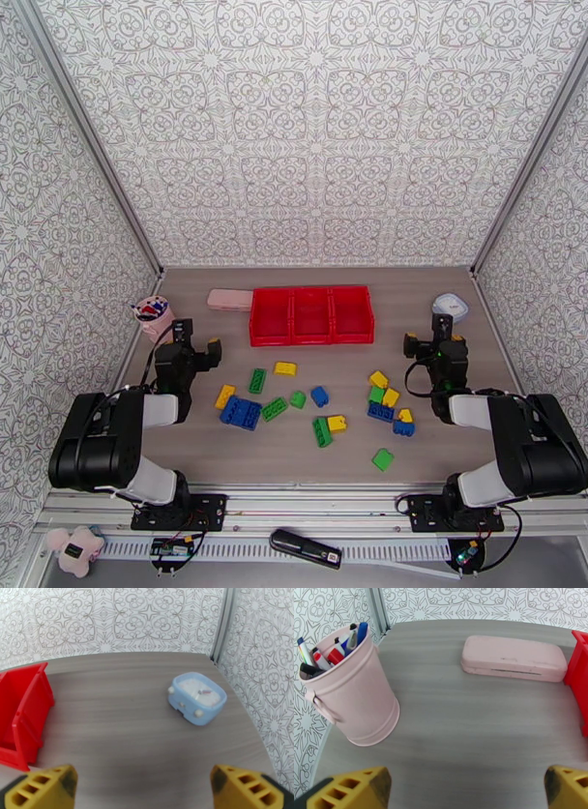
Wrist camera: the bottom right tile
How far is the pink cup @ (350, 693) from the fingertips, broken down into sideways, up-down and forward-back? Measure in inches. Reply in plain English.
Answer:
The move that takes the tool tip to the pink cup @ (350, 693), in its own frame, is 4.0 inches left, 0.9 inches up and 2.4 inches forward.
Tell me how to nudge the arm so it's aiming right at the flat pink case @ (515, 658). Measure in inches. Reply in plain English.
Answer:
You point straight at the flat pink case @ (515, 658) after moving 2.8 inches right and 0.7 inches up.
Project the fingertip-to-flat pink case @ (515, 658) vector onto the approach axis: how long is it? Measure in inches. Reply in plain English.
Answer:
The forward distance from the fingertips along the approach axis to the flat pink case @ (515, 658) is 7.0 inches.
